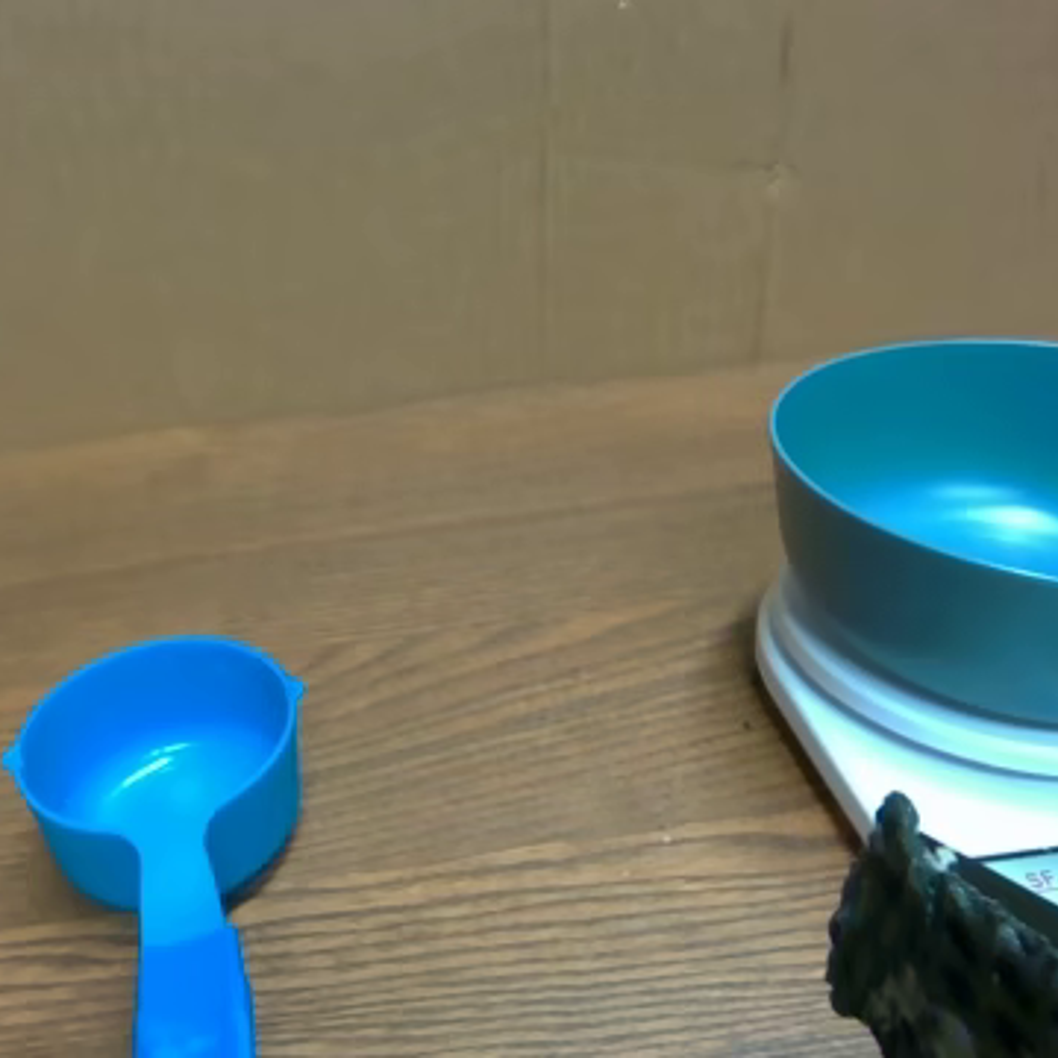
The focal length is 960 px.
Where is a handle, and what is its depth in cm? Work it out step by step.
Position in the image: (189, 994)
Edges: (139, 990), (248, 990)
Apparent size = 248 - 139 = 109 px
Real size ~ 2.5 cm
Distance = focal length * real size / apparent size = 960 * 2.5 / 109 = 22.0 cm
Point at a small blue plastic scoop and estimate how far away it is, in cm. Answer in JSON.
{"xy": [151, 759], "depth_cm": 33.1}
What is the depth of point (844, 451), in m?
0.358
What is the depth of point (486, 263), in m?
0.581
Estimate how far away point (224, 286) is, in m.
0.568
